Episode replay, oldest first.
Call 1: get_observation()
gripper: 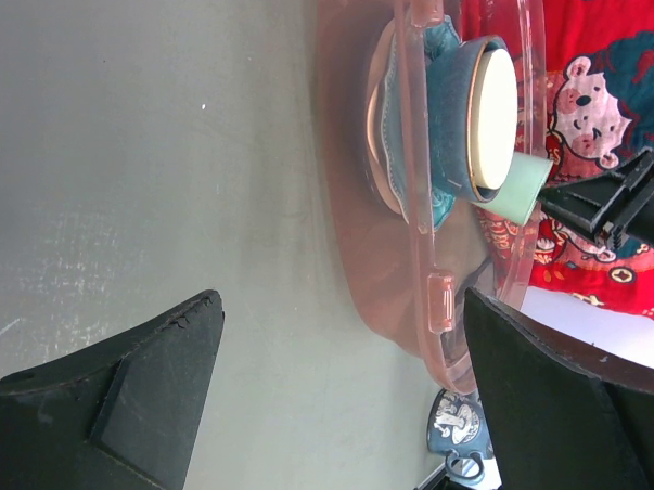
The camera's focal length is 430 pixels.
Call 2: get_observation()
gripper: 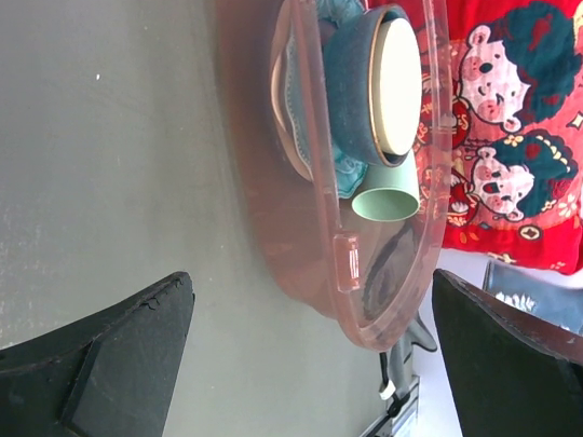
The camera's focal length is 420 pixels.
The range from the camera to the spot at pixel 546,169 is 614 millimeters.
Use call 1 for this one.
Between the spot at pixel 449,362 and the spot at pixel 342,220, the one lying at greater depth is the spot at pixel 342,220.
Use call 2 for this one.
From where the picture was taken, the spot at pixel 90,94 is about 241 millimeters away.
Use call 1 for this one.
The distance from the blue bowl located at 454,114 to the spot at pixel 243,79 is 157 millimeters.
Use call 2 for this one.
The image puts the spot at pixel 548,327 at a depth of 90 millimeters.
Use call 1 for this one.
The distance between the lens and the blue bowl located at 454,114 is 317 millimeters.
